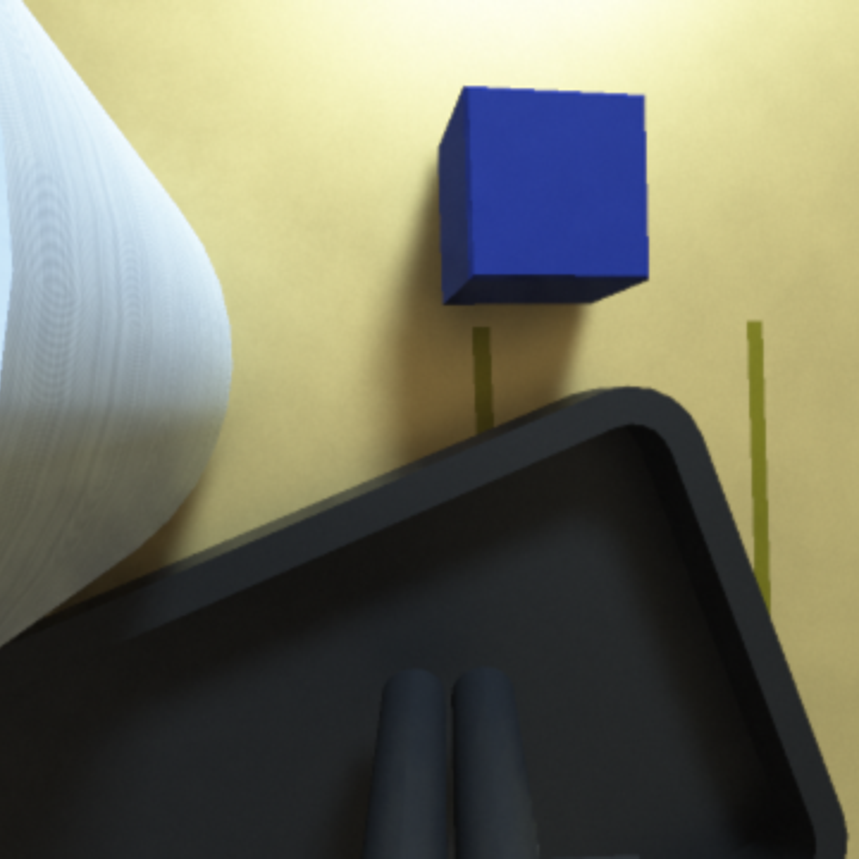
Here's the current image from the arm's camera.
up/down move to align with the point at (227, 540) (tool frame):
up 2.5 centimeters
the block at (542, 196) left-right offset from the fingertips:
right 1.6 centimeters
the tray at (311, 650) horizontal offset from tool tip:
left 2.6 centimeters
